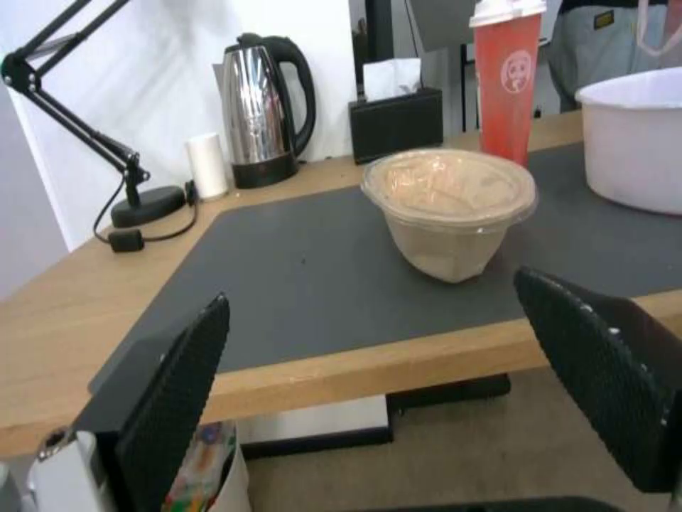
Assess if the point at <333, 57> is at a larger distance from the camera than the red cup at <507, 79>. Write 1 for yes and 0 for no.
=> 1
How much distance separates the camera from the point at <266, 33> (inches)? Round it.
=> 32 in
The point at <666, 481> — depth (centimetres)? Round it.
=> 7 cm
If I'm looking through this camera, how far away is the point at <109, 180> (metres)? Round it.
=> 0.93 m
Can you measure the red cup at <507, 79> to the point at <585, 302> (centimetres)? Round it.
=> 40 cm
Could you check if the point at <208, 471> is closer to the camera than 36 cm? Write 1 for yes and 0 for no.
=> 0
